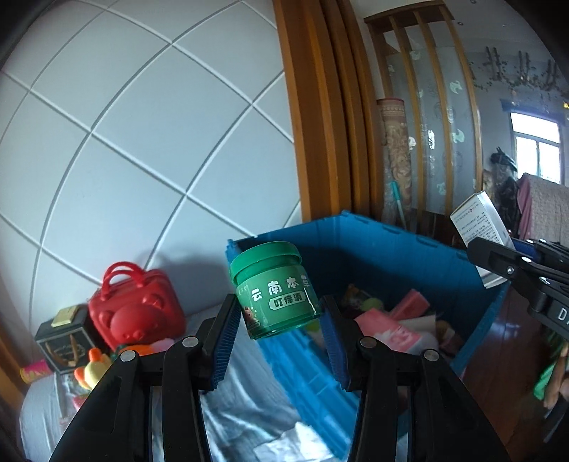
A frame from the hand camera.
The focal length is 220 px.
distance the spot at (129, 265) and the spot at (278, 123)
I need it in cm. 74.7 centimetres
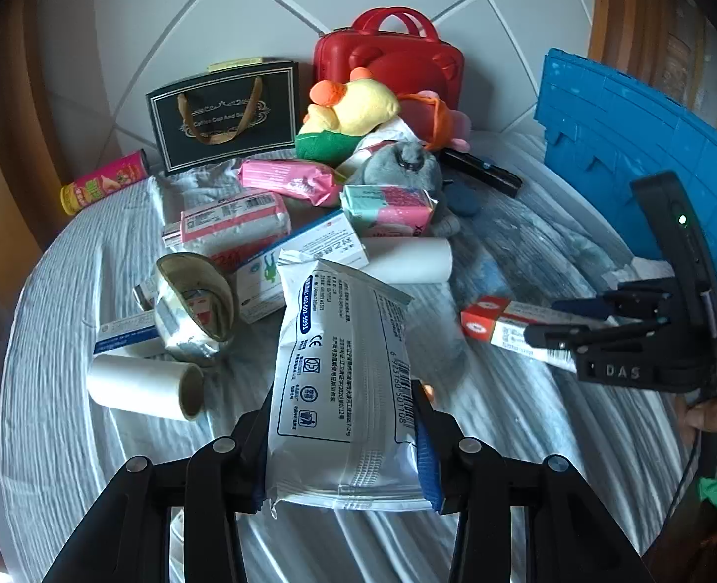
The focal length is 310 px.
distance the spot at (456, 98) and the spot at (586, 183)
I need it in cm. 32.4 centimetres
